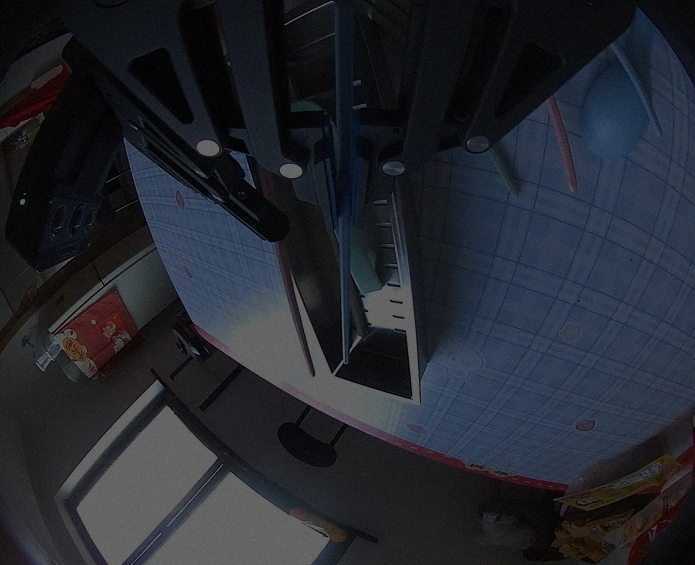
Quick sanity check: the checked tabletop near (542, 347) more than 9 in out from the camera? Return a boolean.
False
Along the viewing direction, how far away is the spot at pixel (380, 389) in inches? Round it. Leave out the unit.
9
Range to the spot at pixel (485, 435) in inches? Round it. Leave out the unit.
10
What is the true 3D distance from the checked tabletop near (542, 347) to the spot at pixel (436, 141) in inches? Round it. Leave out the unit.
7
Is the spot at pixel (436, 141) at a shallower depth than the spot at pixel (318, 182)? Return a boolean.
True
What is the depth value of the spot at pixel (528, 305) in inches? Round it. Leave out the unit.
6
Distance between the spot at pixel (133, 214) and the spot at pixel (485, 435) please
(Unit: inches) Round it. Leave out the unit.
96
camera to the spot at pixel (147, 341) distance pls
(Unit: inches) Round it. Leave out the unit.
59
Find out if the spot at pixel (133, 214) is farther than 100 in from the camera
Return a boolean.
False
